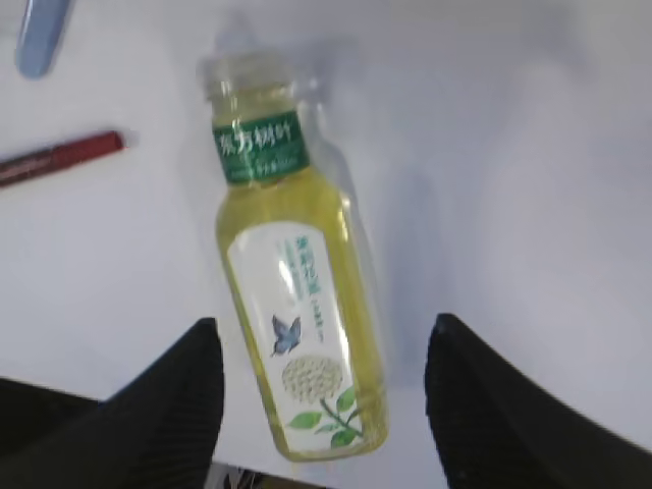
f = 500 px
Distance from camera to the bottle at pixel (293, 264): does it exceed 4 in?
yes
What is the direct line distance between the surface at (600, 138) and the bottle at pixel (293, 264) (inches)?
7 in
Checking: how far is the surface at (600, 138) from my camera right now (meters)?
0.26 m
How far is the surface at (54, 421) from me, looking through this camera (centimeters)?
32 cm
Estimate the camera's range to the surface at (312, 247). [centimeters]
22 cm
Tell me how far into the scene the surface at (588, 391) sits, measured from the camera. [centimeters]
30 cm
